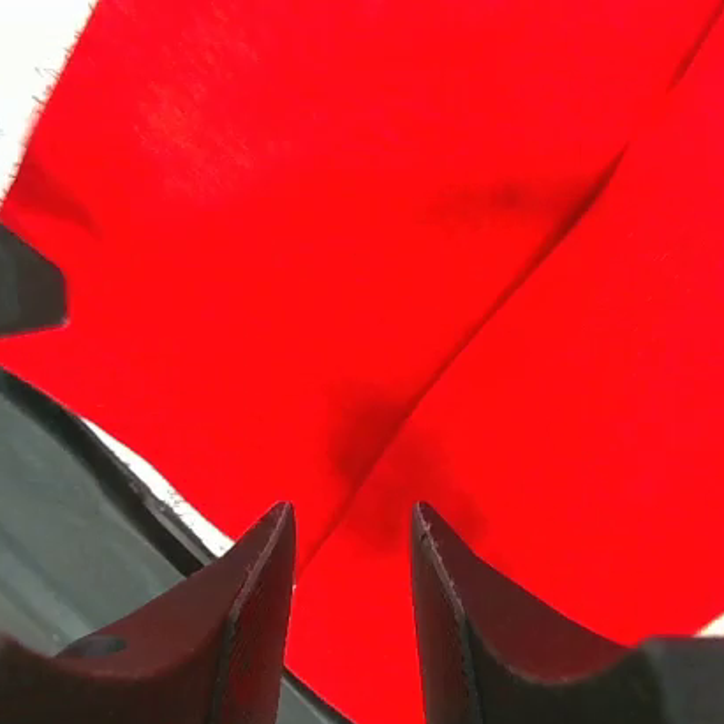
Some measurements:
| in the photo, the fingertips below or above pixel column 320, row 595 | above |
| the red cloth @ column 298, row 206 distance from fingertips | 2.8 in |
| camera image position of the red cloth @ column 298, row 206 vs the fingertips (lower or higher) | higher |
